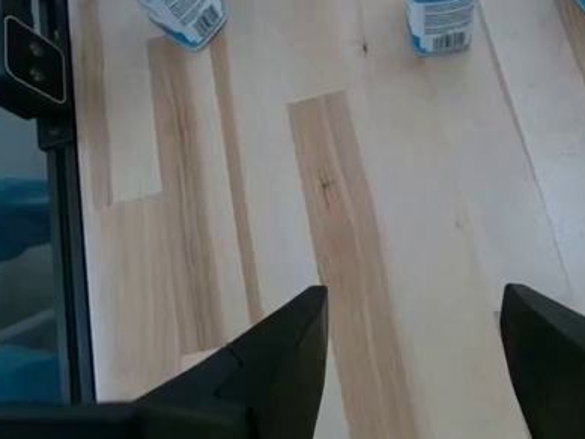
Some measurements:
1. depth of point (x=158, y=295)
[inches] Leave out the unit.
11.9
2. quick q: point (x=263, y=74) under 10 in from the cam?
Nope.
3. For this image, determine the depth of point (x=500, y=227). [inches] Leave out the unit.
10.1
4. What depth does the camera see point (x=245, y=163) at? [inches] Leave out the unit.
12.2
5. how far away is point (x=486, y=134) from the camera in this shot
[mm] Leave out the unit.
273
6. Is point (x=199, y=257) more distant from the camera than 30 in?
Nope.
